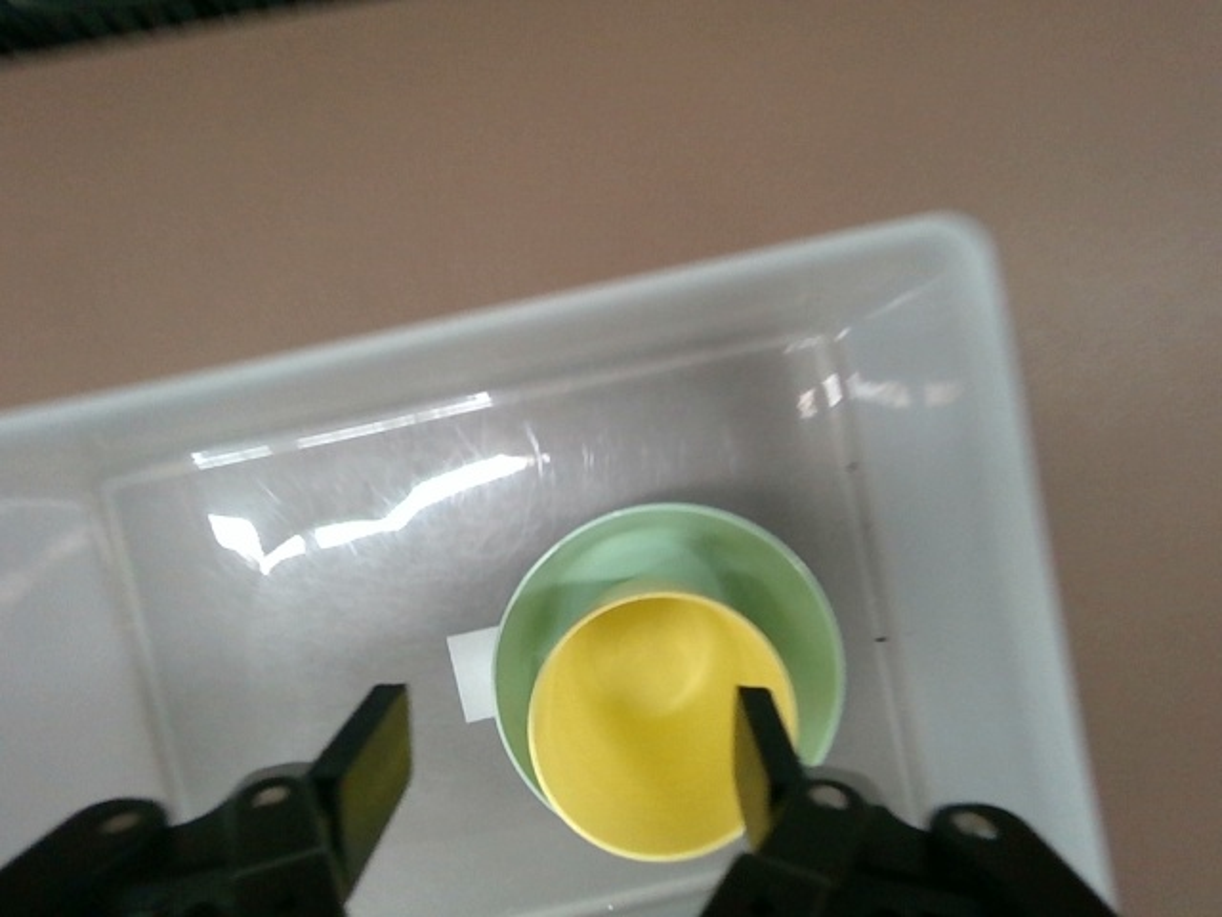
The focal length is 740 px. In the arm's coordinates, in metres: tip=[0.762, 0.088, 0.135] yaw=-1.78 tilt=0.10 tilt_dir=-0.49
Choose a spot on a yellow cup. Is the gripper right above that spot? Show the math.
Yellow cup: pixel (631, 725)
Going straight down, the gripper lands at: (582, 635)
Error right in the picture ≈ 0.017 m
Error up in the picture ≈ -0.032 m
Picture right, in the arm's axes = (cos(yaw), sin(yaw)) = (cos(-1.78), sin(-1.78)) = (-0.208, -0.978)
Picture up, in the arm's axes = (-sin(yaw), cos(yaw)) = (0.978, -0.208)
Move = error right × picture right + error up × picture up = 0.017 × (-0.208, -0.978) + (-0.032) × (0.978, -0.208) = (-0.035, -0.010) m
Target = tip + move = (0.762, 0.088) + (-0.035, -0.010) = (0.727, 0.078) m
Distance to move = √((-0.035)² + (-0.010)²) = 0.036 m
Lined up (within 0.02 m)? 0.036 ≥ 0.02, so no
